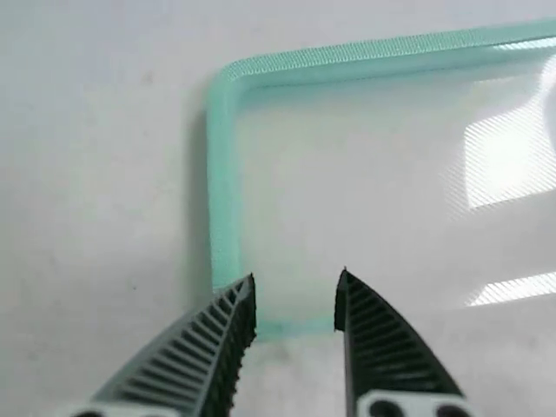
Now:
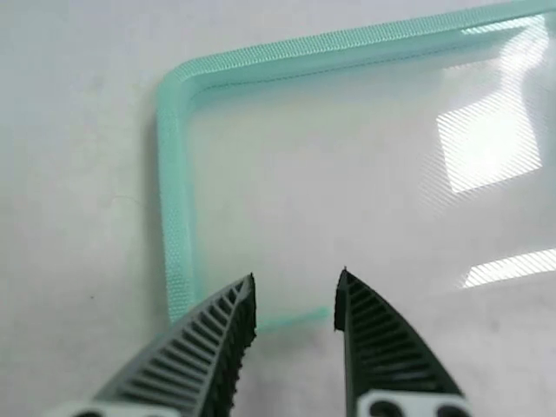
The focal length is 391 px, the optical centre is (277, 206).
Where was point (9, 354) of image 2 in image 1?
[46, 336]
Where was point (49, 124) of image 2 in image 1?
[95, 111]
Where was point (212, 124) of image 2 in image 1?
[256, 120]
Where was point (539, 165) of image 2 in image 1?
out of view
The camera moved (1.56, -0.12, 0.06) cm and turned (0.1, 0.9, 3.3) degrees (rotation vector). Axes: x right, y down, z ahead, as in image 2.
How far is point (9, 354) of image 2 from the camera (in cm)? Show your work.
Same point in image 1: (46, 336)
Lens distortion: small
With the camera's turn undone = (46, 336) rotated by (-0.1, -0.9, -3.3) degrees = (45, 351)
Shift in x = 45 - 9 = 36 px
Pixels from centre = 45 - 277 = -232 px
Depth = (focal length * move right - pixels from centre * move ahead) / shift = (391 * 1.56 - (-232) * 0.06) / 36 = (609.96 - (-13.92)) / 36 = 623.88 / 36 = 17.3 cm
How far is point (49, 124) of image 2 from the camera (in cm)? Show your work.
Same point in image 1: (95, 111)
Lens distortion: small
With the camera's turn undone = (95, 111) rotated by (-0.1, -0.9, -3.3) degrees = (82, 122)
Shift in x = 82 - 49 = 33 px
Pixels from centre = 82 - 277 = -195 px
Depth = (focal length * move right - pixels from centre * move ahead) / shift = (391 * 1.56 - (-195) * 0.06) / 33 = (609.96 - (-11.7)) / 33 = 621.66 / 33 = 18.8 cm
